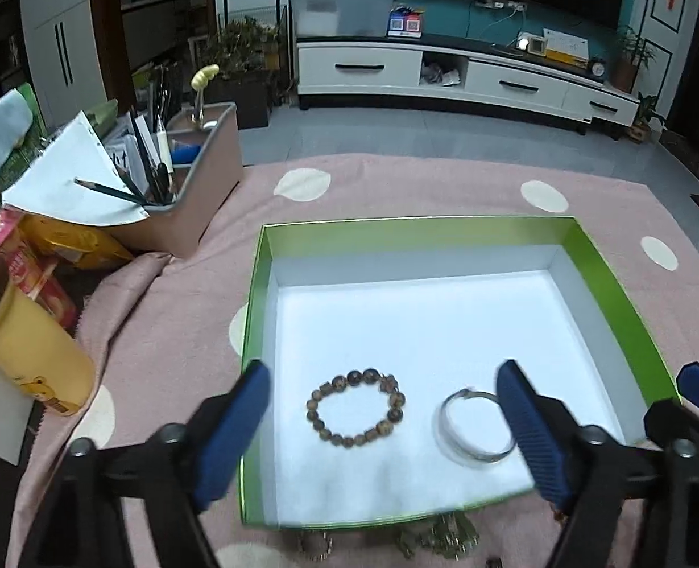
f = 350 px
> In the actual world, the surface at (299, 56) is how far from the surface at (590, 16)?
1.72 m.
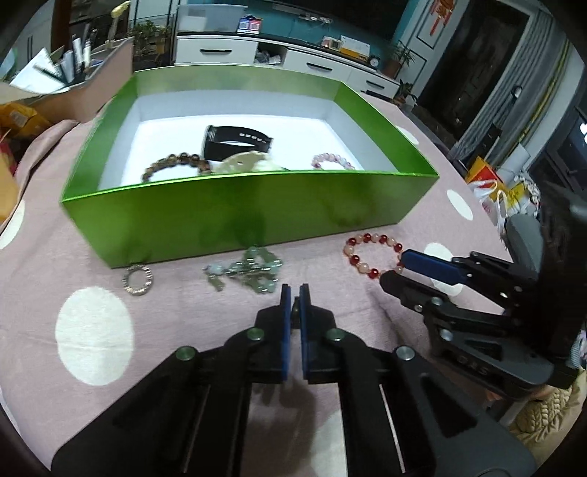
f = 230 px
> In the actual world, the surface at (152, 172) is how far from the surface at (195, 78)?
0.13 m.
